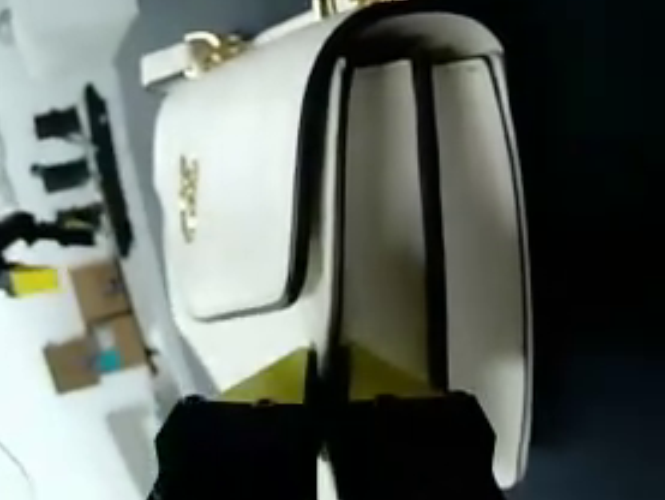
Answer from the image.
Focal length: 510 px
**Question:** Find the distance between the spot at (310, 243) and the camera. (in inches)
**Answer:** The spot at (310, 243) has a depth from the camera of 4.6 in.

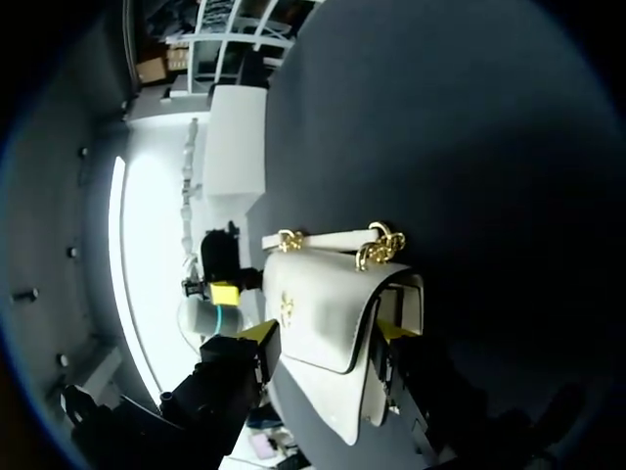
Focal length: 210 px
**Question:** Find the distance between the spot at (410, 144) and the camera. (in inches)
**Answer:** The spot at (410, 144) has a depth from the camera of 4.7 in.

